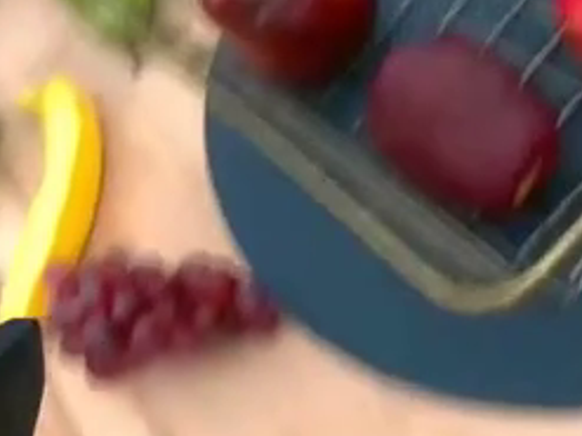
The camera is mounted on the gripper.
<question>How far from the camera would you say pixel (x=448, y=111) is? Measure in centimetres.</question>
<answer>Approx. 32.3 centimetres.</answer>
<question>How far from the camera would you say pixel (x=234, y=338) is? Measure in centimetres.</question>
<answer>Approx. 40.6 centimetres.</answer>
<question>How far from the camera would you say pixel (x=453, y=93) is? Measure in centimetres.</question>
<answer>Approx. 32.4 centimetres.</answer>
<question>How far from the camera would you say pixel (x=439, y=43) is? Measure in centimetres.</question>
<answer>Approx. 33.3 centimetres.</answer>
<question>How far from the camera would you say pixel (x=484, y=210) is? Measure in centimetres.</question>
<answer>Approx. 33.0 centimetres.</answer>
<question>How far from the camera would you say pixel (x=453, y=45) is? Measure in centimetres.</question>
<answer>Approx. 33.1 centimetres.</answer>
